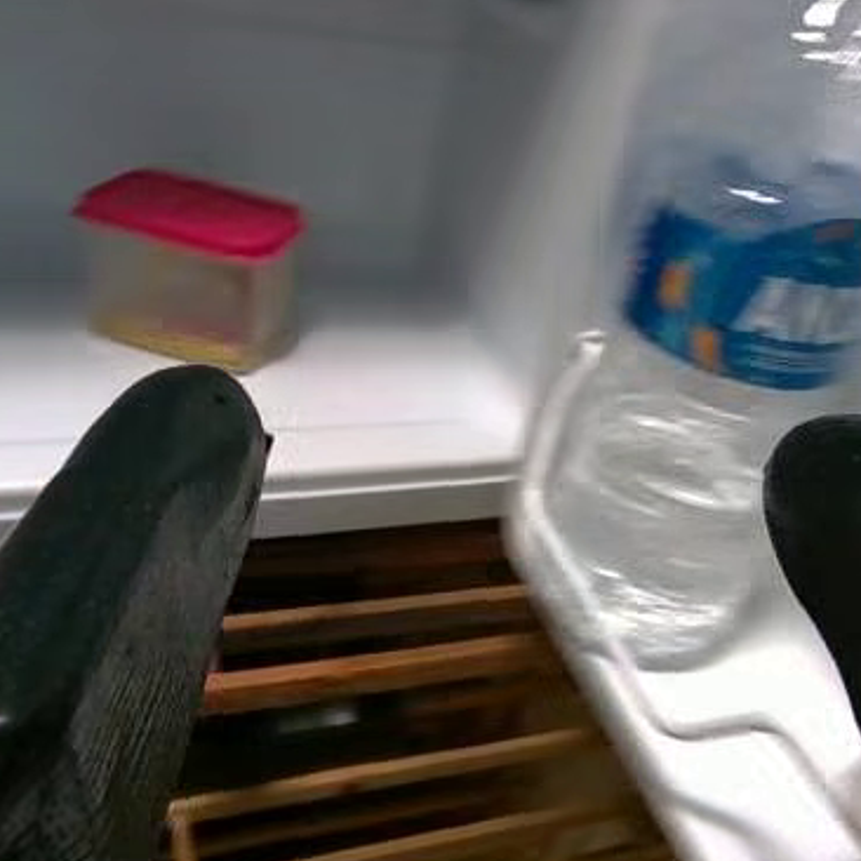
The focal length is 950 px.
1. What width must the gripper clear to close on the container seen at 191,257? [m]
0.092m
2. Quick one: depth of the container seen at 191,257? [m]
0.414m
